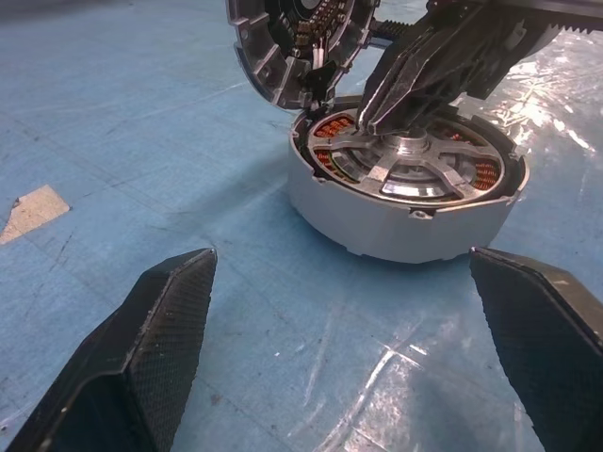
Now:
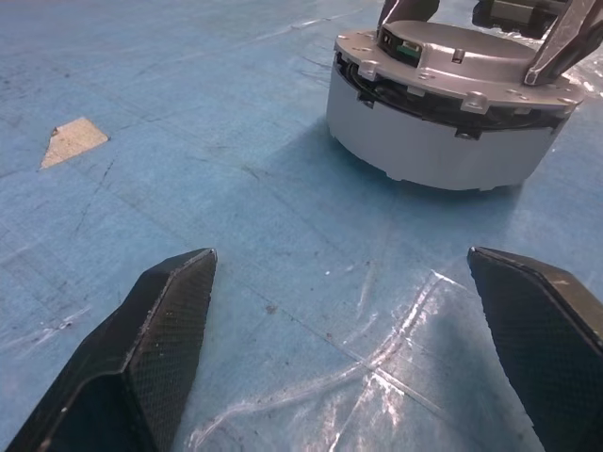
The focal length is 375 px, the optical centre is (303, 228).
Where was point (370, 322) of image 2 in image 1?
[317, 410]
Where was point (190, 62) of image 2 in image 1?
[161, 117]
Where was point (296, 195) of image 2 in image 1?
[253, 265]
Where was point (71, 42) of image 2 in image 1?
[45, 100]
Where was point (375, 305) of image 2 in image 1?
[324, 390]
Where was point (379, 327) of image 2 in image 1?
[325, 415]
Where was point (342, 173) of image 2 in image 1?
[302, 237]
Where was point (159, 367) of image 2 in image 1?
on the gripper
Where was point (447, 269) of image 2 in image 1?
[401, 344]
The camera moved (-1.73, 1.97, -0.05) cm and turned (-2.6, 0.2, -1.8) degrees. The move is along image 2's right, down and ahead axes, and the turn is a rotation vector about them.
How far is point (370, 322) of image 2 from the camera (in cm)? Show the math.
Match in image 1: (317, 410)
Lens distortion: small
With the camera's turn undone = (317, 410) rotated by (2.6, -0.2, 1.8) degrees = (310, 390)
Disparity in y = 390 - 322 = 68 px
Pixels from centre = 390 - 228 = 162 px
Depth = (focal length × move down - pixels from centre × move ahead) / disparity = (375 × 1.97 - 162 × (-0.05)) / 68 = (738.75 - (-8.1)) / 68 = 746.85 / 68 = 11.0 cm
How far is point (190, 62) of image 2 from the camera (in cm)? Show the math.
Match in image 1: (161, 117)
Lens distortion: small
With the camera's turn undone = (161, 117) rotated by (2.6, -0.2, 1.8) degrees = (161, 94)
Disparity in y = 94 - 62 = 32 px
Pixels from centre = 94 - 228 = -134 px
Depth = (focal length × move down - pixels from centre × move ahead) / disparity = (375 × 1.97 - (-134) × (-0.05)) / 32 = (738.75 - 6.7) / 32 = 732.05 / 32 = 22.9 cm
